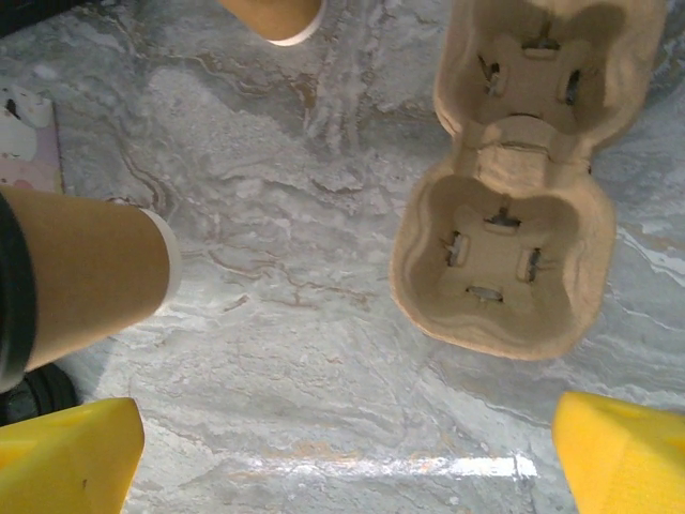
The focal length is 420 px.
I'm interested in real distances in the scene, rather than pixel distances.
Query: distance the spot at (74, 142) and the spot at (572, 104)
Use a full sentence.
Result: The estimated distance from the spot at (572, 104) to the spot at (74, 142) is 42.5 cm.
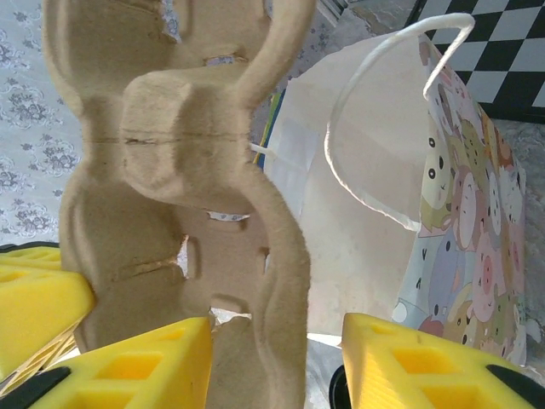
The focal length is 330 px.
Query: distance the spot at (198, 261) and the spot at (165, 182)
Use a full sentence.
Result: The estimated distance from the spot at (165, 182) to the spot at (198, 261) is 5.8 cm.
